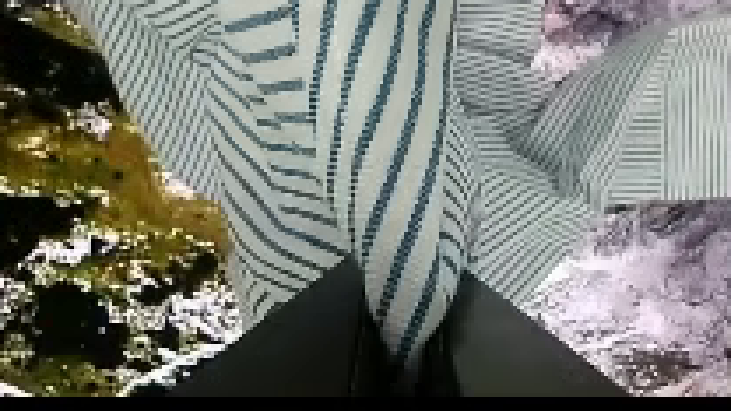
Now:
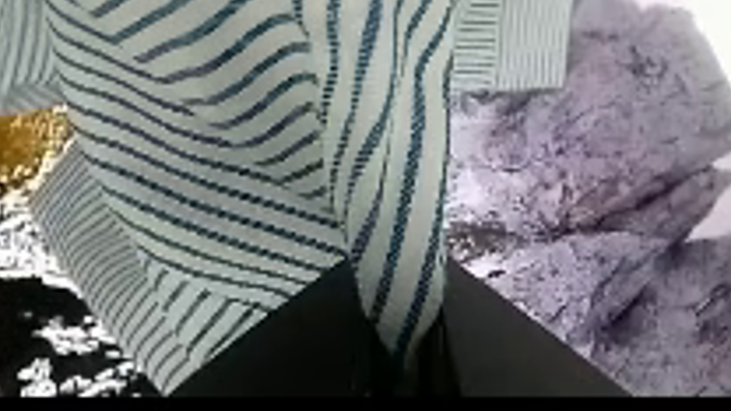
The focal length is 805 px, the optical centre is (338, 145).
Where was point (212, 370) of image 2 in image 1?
on the gripper
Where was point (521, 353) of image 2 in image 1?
on the gripper
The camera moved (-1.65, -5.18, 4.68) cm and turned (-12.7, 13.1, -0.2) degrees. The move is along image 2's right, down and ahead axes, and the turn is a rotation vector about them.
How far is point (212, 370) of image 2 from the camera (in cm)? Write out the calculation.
In image 1: it moves with the camera, so can't triangulate
Estimated depth ≈ 10.8 cm
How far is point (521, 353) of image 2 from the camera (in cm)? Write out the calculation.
In image 1: it moves with the camera, so can't triangulate
Estimated depth ≈ 11.5 cm
